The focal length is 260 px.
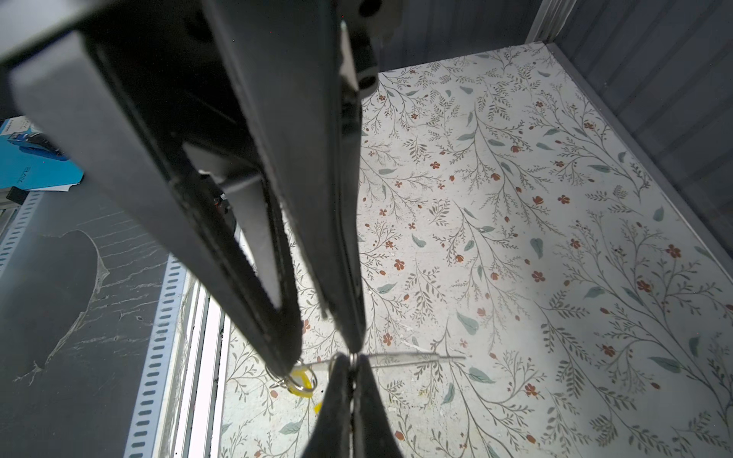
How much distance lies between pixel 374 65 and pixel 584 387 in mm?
431

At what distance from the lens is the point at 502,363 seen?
33.5 cm

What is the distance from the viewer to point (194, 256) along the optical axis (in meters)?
0.057

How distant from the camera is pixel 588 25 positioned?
544 mm

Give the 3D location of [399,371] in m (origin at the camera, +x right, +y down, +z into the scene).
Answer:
(0.063, 0.187, 0.344)

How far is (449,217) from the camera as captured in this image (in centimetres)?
43.5

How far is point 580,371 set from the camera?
322 millimetres

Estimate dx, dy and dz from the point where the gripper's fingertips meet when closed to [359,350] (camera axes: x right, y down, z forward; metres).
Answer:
(0.003, -0.018, -0.025)

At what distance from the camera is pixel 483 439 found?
304 mm

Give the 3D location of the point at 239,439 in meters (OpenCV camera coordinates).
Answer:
(-0.146, 0.262, 0.331)

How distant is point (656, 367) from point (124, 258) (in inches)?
31.91

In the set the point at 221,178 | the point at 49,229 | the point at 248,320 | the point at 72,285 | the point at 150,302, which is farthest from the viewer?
the point at 49,229

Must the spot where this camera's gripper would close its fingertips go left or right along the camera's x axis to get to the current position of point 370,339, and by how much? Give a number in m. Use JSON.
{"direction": "right", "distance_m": 0.025}

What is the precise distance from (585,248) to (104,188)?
0.524 meters

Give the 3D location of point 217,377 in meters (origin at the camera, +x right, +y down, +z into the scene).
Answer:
(-0.195, 0.208, 0.368)

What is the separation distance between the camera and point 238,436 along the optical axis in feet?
1.091

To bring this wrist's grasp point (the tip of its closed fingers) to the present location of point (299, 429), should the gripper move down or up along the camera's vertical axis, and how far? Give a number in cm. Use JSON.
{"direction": "down", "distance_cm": 19.7}

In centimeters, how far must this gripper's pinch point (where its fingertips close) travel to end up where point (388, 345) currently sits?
29.2

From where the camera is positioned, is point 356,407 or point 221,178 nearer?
point 356,407

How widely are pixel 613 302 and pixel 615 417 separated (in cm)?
13.2

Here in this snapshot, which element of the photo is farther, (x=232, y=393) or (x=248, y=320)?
(x=232, y=393)

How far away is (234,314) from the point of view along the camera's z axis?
0.206 ft

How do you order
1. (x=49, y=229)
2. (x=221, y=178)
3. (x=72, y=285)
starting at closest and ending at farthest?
(x=221, y=178), (x=72, y=285), (x=49, y=229)

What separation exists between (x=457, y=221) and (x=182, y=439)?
49.0 cm

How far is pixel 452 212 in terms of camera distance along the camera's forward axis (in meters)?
0.438

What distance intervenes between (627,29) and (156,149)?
0.760 metres

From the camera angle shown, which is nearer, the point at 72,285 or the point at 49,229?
the point at 72,285
